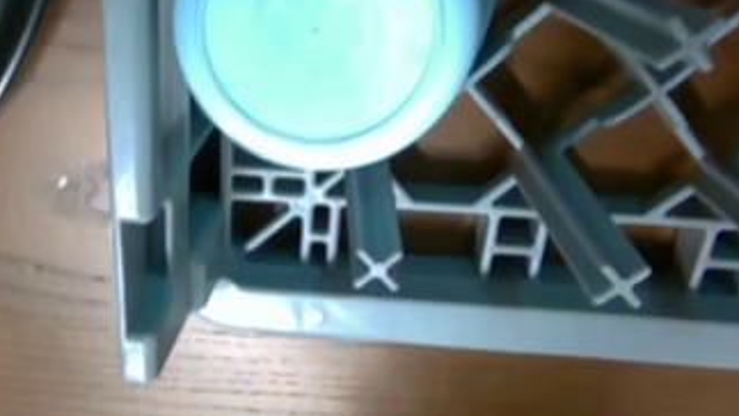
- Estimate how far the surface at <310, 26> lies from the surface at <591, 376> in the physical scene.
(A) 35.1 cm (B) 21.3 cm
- B
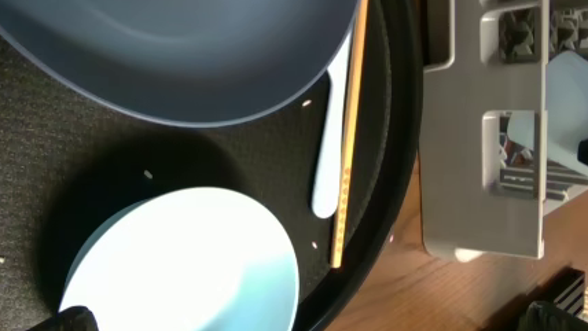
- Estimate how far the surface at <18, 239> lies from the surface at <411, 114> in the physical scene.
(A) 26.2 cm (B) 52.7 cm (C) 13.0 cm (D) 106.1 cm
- A
